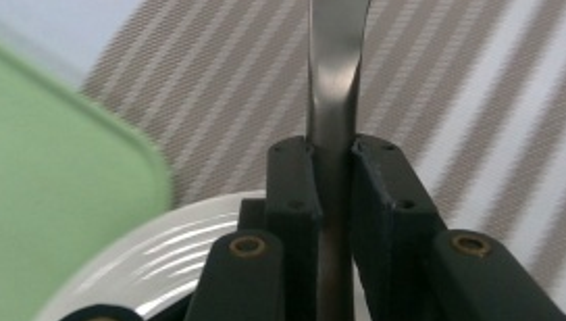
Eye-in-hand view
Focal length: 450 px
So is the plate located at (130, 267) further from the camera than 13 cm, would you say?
yes

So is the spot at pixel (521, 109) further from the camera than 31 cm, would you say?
no

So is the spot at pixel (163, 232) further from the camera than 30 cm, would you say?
no

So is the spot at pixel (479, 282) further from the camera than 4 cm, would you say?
yes

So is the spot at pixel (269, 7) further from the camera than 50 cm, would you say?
no

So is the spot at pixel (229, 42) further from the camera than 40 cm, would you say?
no

